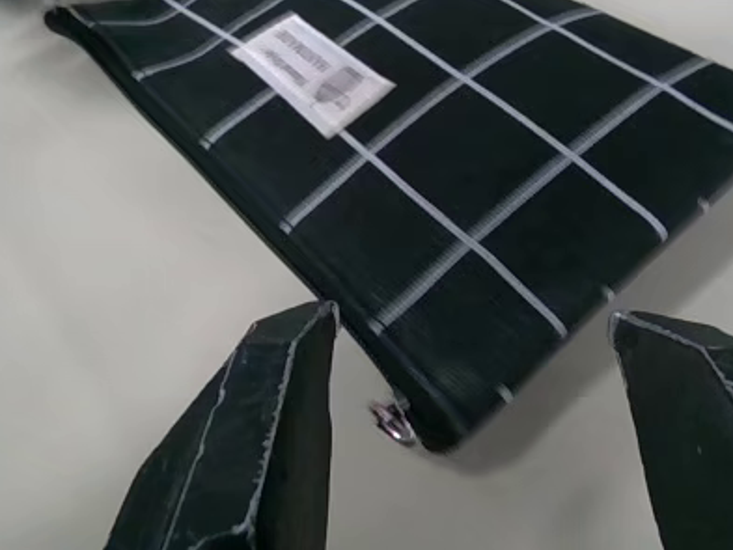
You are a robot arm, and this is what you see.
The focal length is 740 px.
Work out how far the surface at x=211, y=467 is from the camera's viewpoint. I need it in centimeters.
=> The surface at x=211, y=467 sits about 6.5 cm away.
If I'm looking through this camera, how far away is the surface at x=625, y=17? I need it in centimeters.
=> About 23.7 cm.
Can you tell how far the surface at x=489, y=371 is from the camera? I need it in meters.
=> 0.162 m from the camera.
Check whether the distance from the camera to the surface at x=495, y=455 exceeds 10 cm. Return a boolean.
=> True
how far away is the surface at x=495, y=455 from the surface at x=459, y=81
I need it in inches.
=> Best guess: 4.3 in.
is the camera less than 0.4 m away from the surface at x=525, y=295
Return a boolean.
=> True
